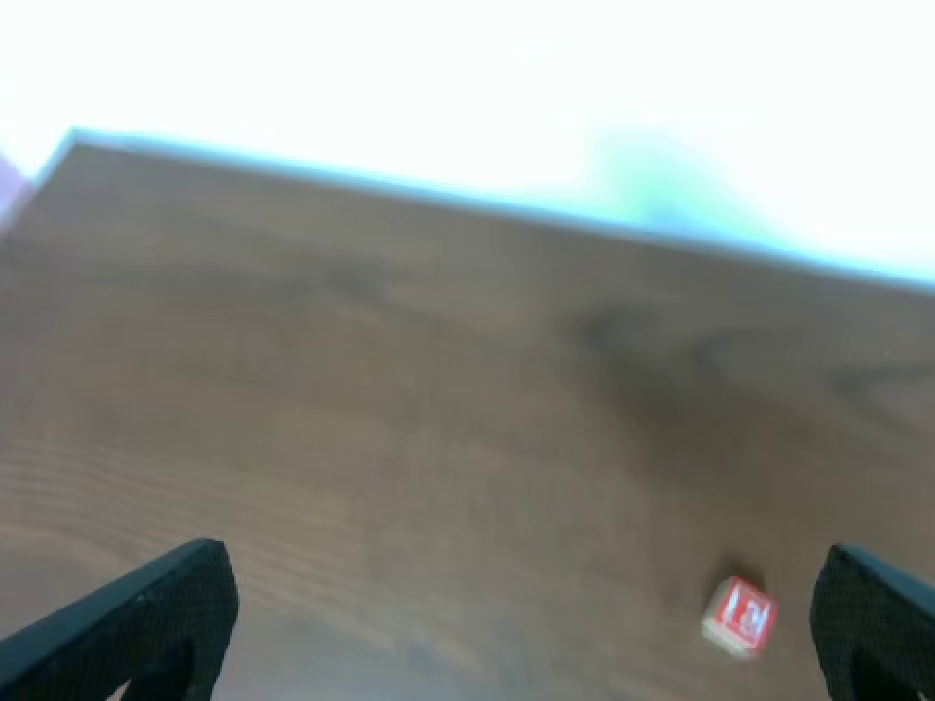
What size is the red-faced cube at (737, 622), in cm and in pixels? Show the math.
Actual span ~ 4.0 cm
Opposite edges: (724, 647), (756, 589)
Span in pixels = sqrt((756 - 724)**2 + (647 - 589)**2) = 66 px
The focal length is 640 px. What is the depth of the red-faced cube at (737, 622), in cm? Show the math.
Depth = focal length * actual span / span in pixels = 640 * 4.0 / 66 = 38.8 cm
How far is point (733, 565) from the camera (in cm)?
41.6
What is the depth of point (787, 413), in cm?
46.5
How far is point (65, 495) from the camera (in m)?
0.44
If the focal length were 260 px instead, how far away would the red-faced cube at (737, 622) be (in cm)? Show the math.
Depth = focal length * actual span / span in pixels = 260 * 4.0 / 66 = 15.8 cm
